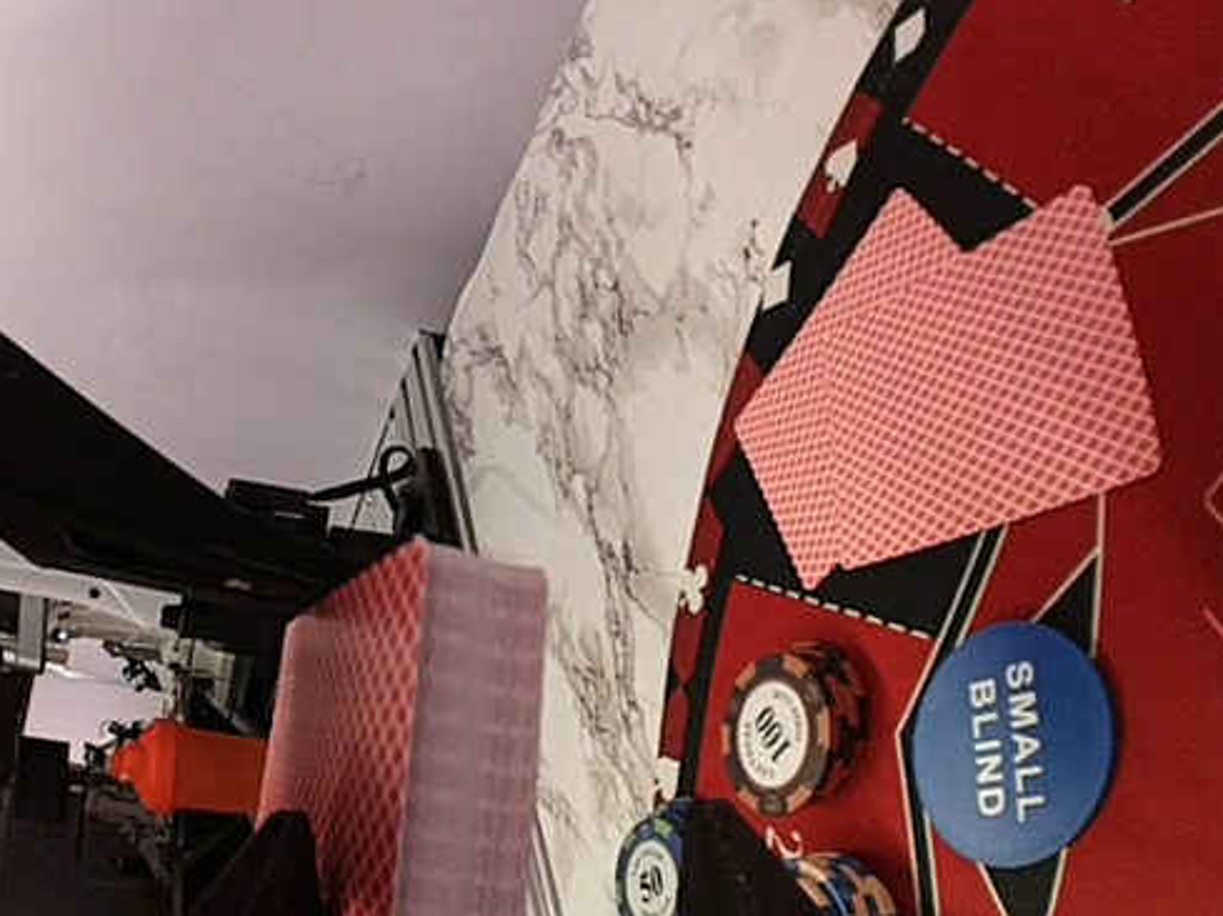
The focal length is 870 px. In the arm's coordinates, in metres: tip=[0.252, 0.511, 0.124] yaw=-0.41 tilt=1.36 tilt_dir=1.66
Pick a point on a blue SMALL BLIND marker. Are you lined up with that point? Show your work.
Blue SMALL BLIND marker: at (1019, 717)
Going straight down, the gripper lands at: (1018, 808)
Error right in the image: about 0.003 m
Error up in the image: about 0.018 m
Image right, in the arm's axes = (cos(yaw), sin(yaw)) = (cos(-0.41), sin(-0.41)) = (0.917, -0.399)
Image up, in the arm's axes = (-sin(yaw), cos(yaw)) = (0.399, 0.917)
Move = error right * image right + error up * image up = 0.003 * (0.917, -0.399) + 0.018 * (0.399, 0.917) = (0.010, 0.015) m
Target = tip + move = (0.252, 0.511) + (0.010, 0.015) = (0.262, 0.526) m
Distance to move = sqrt(0.010^2 + 0.015^2) = 0.018 m
Lined up (within 0.02 m)? 0.018 < 0.02, so yes
